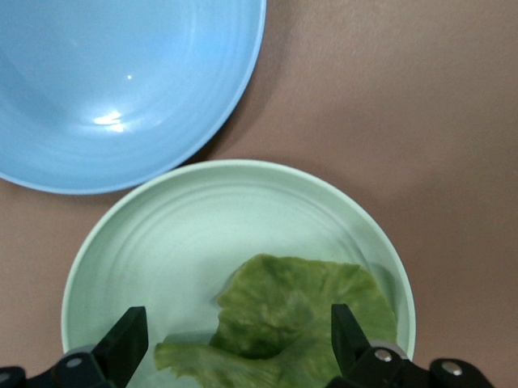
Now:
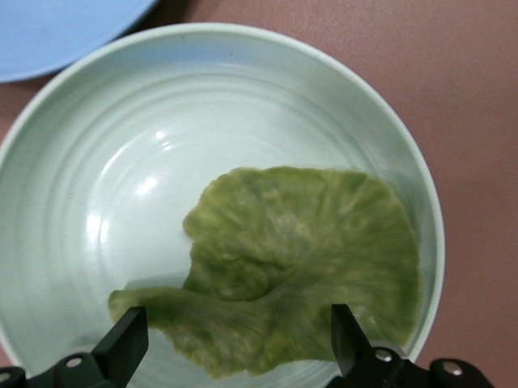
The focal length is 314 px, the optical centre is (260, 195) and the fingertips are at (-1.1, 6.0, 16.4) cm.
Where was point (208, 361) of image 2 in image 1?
out of view
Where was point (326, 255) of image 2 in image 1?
[325, 323]
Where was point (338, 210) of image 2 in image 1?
[336, 291]
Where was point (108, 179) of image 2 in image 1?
[156, 255]
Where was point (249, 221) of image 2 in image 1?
[267, 296]
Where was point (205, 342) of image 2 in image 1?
out of view
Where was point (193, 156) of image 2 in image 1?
[224, 241]
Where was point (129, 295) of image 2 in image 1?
[169, 348]
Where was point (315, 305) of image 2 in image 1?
[314, 361]
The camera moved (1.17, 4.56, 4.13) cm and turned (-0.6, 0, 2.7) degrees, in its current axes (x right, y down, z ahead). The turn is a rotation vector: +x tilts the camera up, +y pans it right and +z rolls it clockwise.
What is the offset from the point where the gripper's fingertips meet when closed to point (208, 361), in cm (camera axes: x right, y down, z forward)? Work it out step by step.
In image 1: out of view, so can't triangulate
Estimated depth ≈ 14.6 cm
Right of the camera = (x − centre x) × depth ÷ focal length = (208 − 260) × 14.6 ÷ 314 = -2.4 cm
Down from the camera = (y − centre y) × depth ÷ focal length = (361 − 195) × 14.6 ÷ 314 = 7.7 cm
From the fingertips = (right, down, depth) − fingertips = (-2.4, 7.7, 14.6) − (-1.1, 6.0, 16.4) = (-1.3, 1.7, -1.8) cm
Between the fingers? maybe
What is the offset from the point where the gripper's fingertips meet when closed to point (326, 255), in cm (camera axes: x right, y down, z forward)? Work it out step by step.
In image 1: (325, 323)
Lens distortion: small
With the camera's turn undone = (325, 323) rotated by (0.6, 0, -2.7) degrees = (331, 316)
Parallax in y = 316 − 255 = 61 px
Pixels from centre = 316 − 195 = 121 px
Depth = (focal length × move down − pixels from centre × move ahead) ÷ parallax = (314 × 4.56 − 121 × 4.13) ÷ 61 = (1431.84 − 499.73) ÷ 61 = 932.11 ÷ 61 = 15.3 cm
Right of the camera = (x − centre x) × depth ÷ focal length = (326 − 260) × 15.3 ÷ 314 = 3.2 cm
Down from the camera = (y − centre y) × depth ÷ focal length = (255 − 195) × 15.3 ÷ 314 = 2.9 cm
From the fingertips = (right, down, depth) − fingertips = (3.2, 2.9, 15.3) − (-1.1, 6.0, 16.4) = (4.3, -3.1, -1.1) cm
Between the fingers? no
